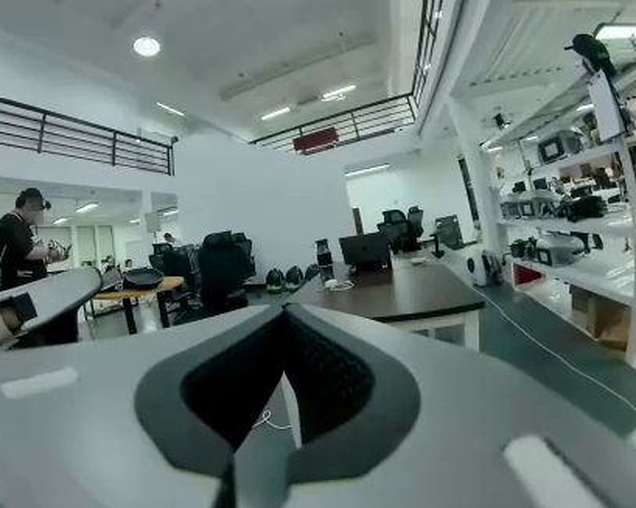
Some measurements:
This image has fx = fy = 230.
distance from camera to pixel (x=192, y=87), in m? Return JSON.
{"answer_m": 5.02}

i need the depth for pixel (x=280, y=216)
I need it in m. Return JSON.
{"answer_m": 4.01}

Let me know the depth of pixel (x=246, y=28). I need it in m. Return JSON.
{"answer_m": 3.51}

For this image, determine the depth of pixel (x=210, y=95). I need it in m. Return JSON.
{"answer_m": 5.67}

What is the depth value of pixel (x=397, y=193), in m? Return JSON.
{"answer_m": 5.49}

